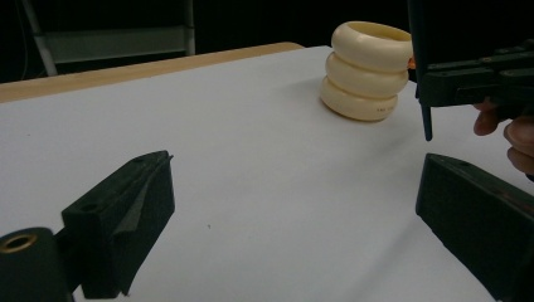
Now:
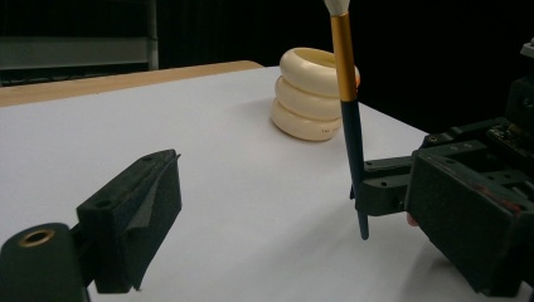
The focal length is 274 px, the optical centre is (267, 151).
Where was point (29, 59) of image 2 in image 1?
[80, 52]
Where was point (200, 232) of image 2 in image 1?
[259, 211]
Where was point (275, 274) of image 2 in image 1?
[338, 257]
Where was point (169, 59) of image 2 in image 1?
[205, 46]
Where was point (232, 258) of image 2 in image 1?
[293, 239]
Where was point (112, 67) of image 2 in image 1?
[152, 56]
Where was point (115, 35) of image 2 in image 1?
[154, 25]
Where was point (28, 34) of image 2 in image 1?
[78, 29]
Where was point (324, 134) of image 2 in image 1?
[379, 113]
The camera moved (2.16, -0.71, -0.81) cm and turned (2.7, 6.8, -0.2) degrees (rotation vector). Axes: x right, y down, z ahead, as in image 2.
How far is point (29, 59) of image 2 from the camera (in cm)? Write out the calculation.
Match in image 1: (80, 52)
Lens distortion: small
Corrected for the turn = (80, 52) rotated by (-2.7, -6.8, 0.2) degrees = (32, 57)
Disparity in x = 32 - 29 = 3 px, too small to triangulate
Estimated depth ~ 128.2 cm
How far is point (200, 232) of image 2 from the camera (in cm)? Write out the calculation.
Match in image 1: (259, 211)
Lens distortion: small
Corrected for the turn = (259, 211) rotated by (-2.7, -6.8, 0.2) degrees = (226, 225)
Disparity in x = 226 - 200 = 26 px
Pixels from centre = 226 - 267 = -41 px
Depth = (focal length * move right - pixels from centre * move ahead) / disparity = (274 * 2.16 - (-41) * (-0.81)) / 26 = (591.84 - 33.21) / 26 = 558.63 / 26 = 21.5 cm
